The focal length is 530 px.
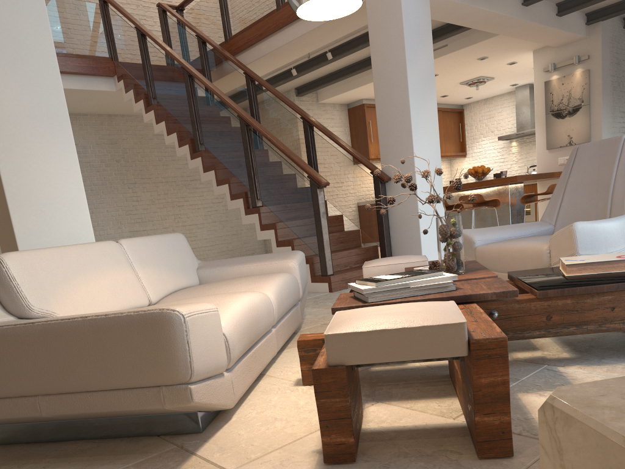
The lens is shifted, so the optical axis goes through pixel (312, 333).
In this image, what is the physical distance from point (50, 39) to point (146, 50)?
429 centimetres

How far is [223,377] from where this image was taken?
2.01 m

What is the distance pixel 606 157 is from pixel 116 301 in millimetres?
3141

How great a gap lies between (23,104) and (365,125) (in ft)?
26.6

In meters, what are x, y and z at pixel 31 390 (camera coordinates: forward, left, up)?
(1.78, 0.94, -0.19)

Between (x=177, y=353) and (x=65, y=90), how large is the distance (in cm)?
723

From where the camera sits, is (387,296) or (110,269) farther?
(110,269)

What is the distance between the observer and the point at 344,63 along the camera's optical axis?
8447 mm

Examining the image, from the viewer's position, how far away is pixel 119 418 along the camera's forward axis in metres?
2.04

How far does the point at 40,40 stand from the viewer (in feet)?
10.1

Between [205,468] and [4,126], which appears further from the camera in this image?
[4,126]

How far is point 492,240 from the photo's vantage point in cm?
365

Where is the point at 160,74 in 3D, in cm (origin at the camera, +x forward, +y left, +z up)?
(677, 194, 329)

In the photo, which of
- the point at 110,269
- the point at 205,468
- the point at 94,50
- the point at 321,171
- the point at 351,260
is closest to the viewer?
the point at 205,468

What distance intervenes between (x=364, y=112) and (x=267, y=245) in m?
3.26

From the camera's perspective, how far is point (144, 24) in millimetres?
9286

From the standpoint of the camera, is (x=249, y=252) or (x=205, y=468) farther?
(x=249, y=252)

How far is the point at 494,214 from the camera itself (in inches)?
279

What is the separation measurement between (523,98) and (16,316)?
37.4ft

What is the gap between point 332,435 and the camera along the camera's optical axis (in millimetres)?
1592

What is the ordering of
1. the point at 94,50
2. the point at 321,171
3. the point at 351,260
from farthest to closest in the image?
the point at 94,50 → the point at 321,171 → the point at 351,260

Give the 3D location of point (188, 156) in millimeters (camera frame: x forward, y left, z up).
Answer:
(6629, 1547, 2205)

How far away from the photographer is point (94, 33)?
742 centimetres
